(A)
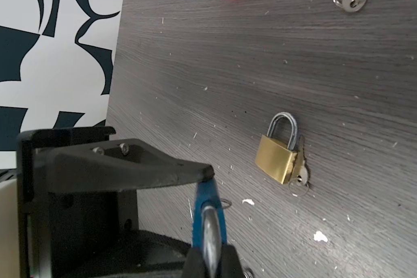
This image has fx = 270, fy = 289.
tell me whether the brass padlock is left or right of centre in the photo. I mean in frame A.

right

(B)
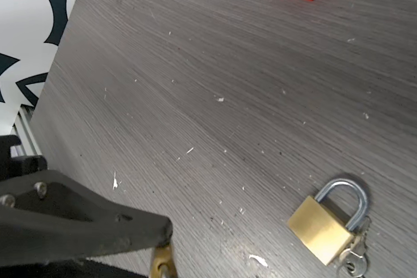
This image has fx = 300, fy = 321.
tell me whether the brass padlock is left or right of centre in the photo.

right

